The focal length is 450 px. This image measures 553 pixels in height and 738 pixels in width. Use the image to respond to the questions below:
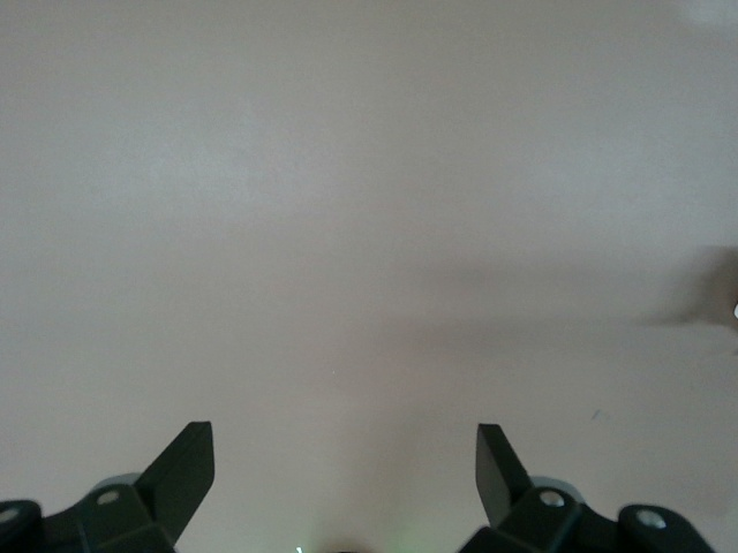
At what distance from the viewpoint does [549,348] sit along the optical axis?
2.214 feet

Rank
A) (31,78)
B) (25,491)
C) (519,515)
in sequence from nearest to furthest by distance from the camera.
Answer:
(519,515), (31,78), (25,491)

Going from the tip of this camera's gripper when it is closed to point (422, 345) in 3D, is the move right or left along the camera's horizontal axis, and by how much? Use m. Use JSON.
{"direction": "right", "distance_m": 0.085}

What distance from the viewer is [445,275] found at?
2.141 ft

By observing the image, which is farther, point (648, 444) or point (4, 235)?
point (648, 444)

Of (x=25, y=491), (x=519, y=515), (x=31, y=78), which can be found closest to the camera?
(x=519, y=515)

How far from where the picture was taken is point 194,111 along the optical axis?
0.607 m

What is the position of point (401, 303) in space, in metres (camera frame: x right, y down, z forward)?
(0.043, 0.032, 0.657)

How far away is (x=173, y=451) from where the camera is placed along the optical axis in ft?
0.422

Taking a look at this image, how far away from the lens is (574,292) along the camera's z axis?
2.172 feet

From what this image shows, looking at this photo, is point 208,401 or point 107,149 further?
point 208,401

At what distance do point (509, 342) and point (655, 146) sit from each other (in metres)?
0.349

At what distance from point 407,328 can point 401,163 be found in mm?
240

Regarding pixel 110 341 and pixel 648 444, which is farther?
pixel 648 444

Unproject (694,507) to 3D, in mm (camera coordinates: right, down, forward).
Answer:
(526, 369, 724)

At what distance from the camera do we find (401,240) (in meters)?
0.643

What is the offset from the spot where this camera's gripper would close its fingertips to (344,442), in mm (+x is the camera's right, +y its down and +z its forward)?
(-34, 187, 525)

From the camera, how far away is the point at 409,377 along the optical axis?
67.6 cm

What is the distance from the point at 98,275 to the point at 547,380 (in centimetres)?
68.2

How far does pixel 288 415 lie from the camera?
0.680 meters

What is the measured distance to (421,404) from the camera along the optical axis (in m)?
0.683

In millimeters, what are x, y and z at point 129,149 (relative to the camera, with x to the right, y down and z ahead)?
(-335, -183, 612)

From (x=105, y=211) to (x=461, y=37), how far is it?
54.9 cm

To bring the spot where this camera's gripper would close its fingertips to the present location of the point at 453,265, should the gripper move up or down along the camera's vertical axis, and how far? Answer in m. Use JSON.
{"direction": "up", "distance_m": 0.085}

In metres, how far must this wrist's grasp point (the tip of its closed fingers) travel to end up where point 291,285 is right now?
0.499

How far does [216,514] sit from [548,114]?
2.570ft

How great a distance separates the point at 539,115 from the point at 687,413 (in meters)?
0.519
